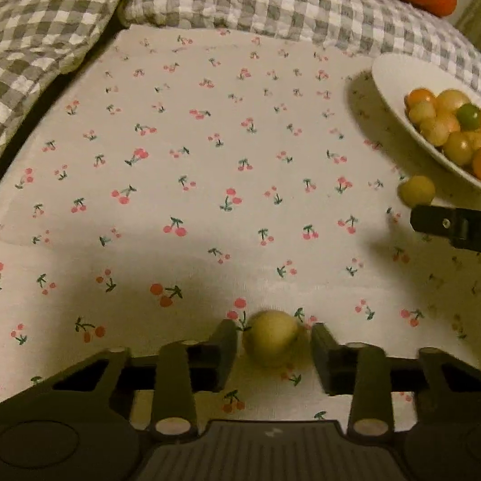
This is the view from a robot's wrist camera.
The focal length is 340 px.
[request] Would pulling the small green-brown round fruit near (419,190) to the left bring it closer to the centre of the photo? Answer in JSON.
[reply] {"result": "yes"}
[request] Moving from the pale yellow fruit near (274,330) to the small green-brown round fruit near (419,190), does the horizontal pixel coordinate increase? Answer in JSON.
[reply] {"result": "yes"}
